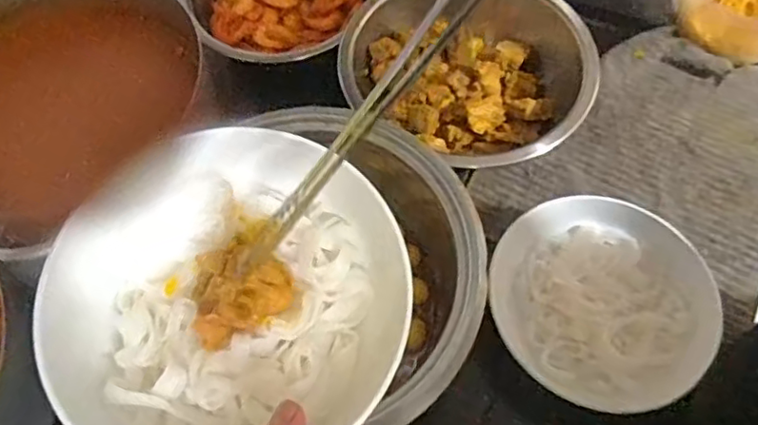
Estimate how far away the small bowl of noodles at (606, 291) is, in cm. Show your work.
Edge pixels: (489, 304), (722, 304)
Real size ≈ 19.3 cm
Size in the image = 722 - 489 = 233 px
Focal length ≈ 620 px
Depth = focal length * real size / size in the image = 620 * 19.3 / 233 = 51.4 cm
